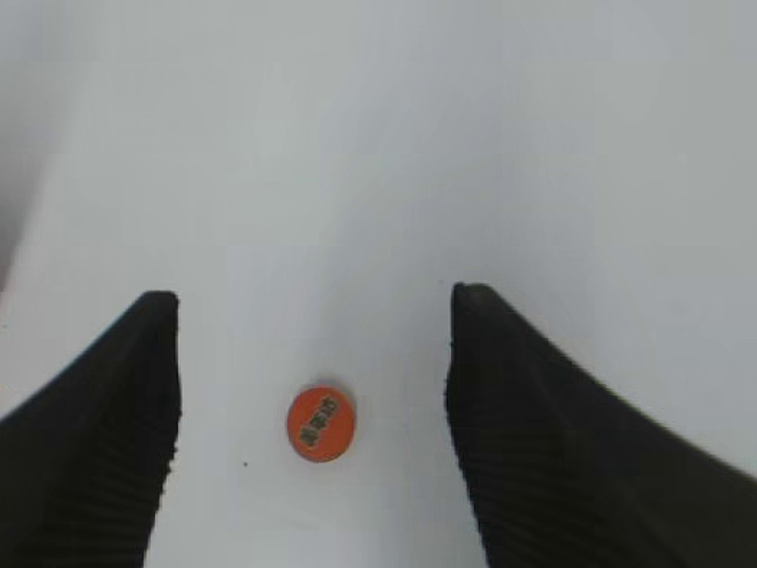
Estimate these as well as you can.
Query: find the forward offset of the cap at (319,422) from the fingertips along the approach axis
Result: 126 millimeters.
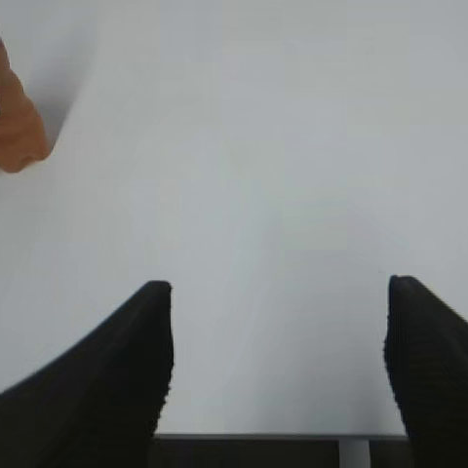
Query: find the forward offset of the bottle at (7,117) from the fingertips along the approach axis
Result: 315 millimeters.
